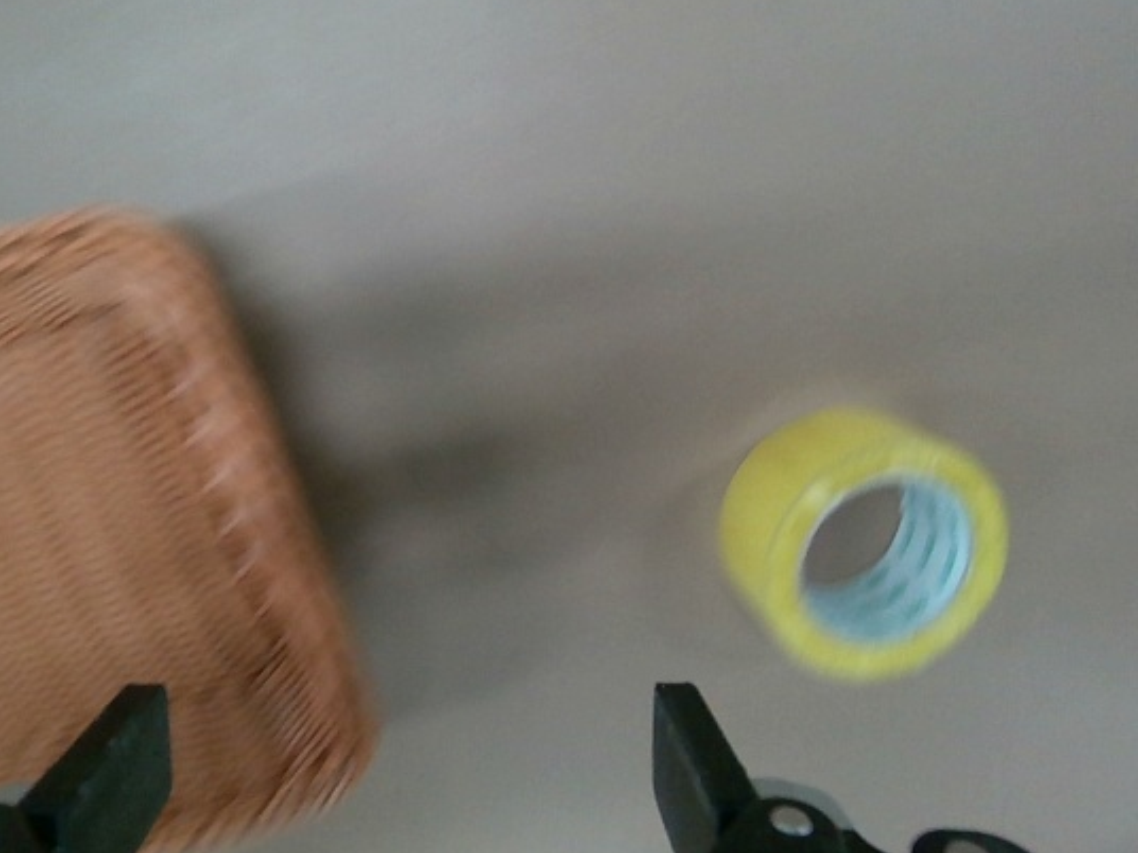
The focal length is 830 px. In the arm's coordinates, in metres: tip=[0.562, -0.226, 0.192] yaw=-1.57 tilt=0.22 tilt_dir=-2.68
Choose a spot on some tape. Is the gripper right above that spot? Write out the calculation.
Tape: at (880, 624)
Where the gripper would land: (394, 412)
Offset right in the picture ≈ 0.214 m
Offset up in the picture ≈ -0.103 m
Picture right, in the arm's axes = (cos(yaw), sin(yaw)) = (cos(-1.57), sin(-1.57)) = (0.001, -1.000)
Picture up, in the arm's axes = (-sin(yaw), cos(yaw)) = (1.000, 0.001)
Move = offset right × picture right + offset up × picture up = 0.214 × (0.001, -1.000) + (-0.103) × (1.000, 0.001) = (-0.103, -0.214) m
New position = tip + move = (0.562, -0.226) + (-0.103, -0.214) = (0.459, -0.440) m
Length of the move = √((-0.103)² + (-0.214)²) = 0.237 m
Lined up (within 0.02 m)? 0.237 ≥ 0.02, so no
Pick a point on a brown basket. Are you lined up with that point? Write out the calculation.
Brown basket: at (41, 510)
Where the gripper would land: (394, 412)
Offset right in the picture ≈ -0.147 m
Offset up in the picture ≈ -0.032 m
Picture right, in the arm's axes = (cos(yaw), sin(yaw)) = (cos(-1.57), sin(-1.57)) = (0.001, -1.000)
Picture up, in the arm's axes = (-sin(yaw), cos(yaw)) = (1.000, 0.001)
Move = offset right × picture right + offset up × picture up = -0.147 × (0.001, -1.000) + (-0.032) × (1.000, 0.001) = (-0.032, 0.147) m
New position = tip + move = (0.562, -0.226) + (-0.032, 0.147) = (0.530, -0.079) m
Length of the move = √((-0.032)² + 0.147²) = 0.150 m
Lined up (within 0.02 m)? 0.150 ≥ 0.02, so no
